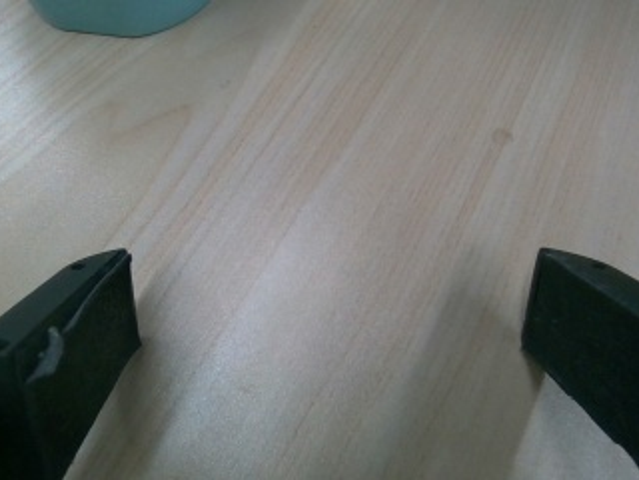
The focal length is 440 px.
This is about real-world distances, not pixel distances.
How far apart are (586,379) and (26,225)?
12.9 cm

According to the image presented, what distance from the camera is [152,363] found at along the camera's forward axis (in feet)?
0.31

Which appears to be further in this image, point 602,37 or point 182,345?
point 602,37

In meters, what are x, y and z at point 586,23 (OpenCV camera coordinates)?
(0.094, -0.077, 0.160)

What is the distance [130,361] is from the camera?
0.09m

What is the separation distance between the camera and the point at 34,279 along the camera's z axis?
0.10 meters

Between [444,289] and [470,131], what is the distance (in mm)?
53

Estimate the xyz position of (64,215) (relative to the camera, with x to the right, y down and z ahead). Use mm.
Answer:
(-68, -7, 110)

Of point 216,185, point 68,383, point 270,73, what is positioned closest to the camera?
point 68,383

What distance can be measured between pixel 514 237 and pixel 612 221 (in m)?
0.03

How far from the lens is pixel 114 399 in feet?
0.30

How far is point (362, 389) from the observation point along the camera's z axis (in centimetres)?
9.6

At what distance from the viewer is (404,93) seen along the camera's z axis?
0.454 ft

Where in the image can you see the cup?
(118,11)

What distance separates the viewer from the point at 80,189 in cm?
11.4

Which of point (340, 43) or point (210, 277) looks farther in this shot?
point (340, 43)

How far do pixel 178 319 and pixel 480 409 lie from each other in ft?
0.23

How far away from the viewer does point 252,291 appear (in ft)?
0.34
